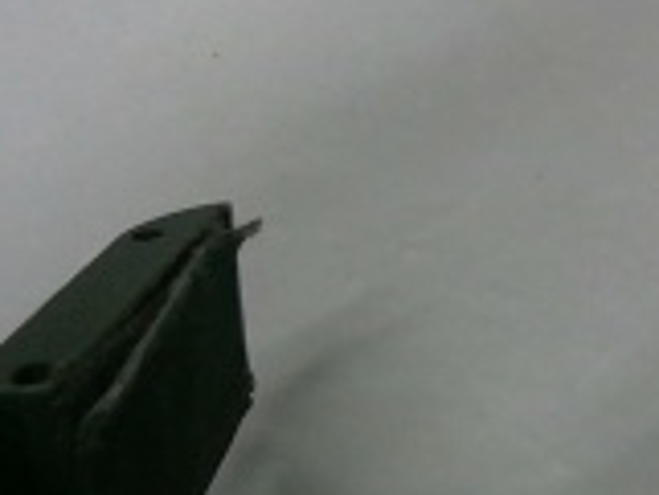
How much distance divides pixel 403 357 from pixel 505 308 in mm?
15

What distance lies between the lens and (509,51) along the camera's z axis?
0.134 m

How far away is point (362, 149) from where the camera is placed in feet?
0.429

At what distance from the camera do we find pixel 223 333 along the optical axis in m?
0.088

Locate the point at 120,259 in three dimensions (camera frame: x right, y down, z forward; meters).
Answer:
(-0.018, 0.001, 0.083)

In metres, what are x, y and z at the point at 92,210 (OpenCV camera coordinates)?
(-0.033, -0.006, 0.134)

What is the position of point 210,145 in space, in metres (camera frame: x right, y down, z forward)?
(-0.017, -0.015, 0.136)

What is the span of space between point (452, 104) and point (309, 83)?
0.022 m

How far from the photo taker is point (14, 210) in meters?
0.136

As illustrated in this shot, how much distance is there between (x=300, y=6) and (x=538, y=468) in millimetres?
82

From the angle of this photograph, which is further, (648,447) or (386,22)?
(386,22)

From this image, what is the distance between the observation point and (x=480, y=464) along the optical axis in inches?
4.25

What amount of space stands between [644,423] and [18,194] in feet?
0.305

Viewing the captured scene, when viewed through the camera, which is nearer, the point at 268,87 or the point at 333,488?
the point at 333,488

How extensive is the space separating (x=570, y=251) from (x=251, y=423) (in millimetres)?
47

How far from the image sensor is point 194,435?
0.082 meters

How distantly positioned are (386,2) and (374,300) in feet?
0.170

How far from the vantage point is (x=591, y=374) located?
0.110 metres

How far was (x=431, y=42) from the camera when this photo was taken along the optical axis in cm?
13.7

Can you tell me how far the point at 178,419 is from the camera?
0.079 meters
